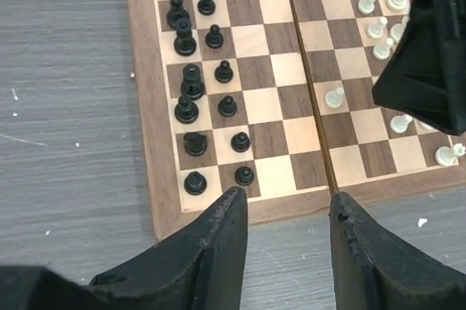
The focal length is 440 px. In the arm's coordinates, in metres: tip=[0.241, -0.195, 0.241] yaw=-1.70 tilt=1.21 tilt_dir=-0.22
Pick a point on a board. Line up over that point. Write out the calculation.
Board: at (321, 152)
Where the gripper would land: (227, 258)
Gap right in the picture ~ 0.073 m
Gap up in the picture ~ 0.087 m
Picture right, in the arm's axes = (cos(yaw), sin(yaw)) = (cos(-1.70), sin(-1.70)) = (-0.129, -0.992)
Picture up, in the arm's axes = (-sin(yaw), cos(yaw)) = (0.992, -0.129)
Move = gap right * picture right + gap up * picture up = 0.073 * (-0.129, -0.992) + 0.087 * (0.992, -0.129) = (0.077, -0.084) m
New position = tip + move = (0.241, -0.195) + (0.077, -0.084) = (0.318, -0.279) m
Distance to move = sqrt(0.077**2 + (-0.084)**2) = 0.114 m
Lined up before the move (within 0.02 m)? 0.114 >= 0.02, so no
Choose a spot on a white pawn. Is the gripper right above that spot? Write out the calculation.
White pawn: at (377, 27)
Where the gripper would land: (227, 258)
Gap right in the picture ~ 0.127 m
Gap up in the picture ~ 0.209 m
Picture right, in the arm's axes = (cos(yaw), sin(yaw)) = (cos(-1.70), sin(-1.70)) = (-0.129, -0.992)
Picture up, in the arm's axes = (-sin(yaw), cos(yaw)) = (0.992, -0.129)
Move = gap right * picture right + gap up * picture up = 0.127 * (-0.129, -0.992) + 0.209 * (0.992, -0.129) = (0.191, -0.153) m
New position = tip + move = (0.241, -0.195) + (0.191, -0.153) = (0.432, -0.348) m
Distance to move = sqrt(0.191**2 + (-0.153)**2) = 0.245 m
Lined up (within 0.02 m)? 0.245 >= 0.02, so no
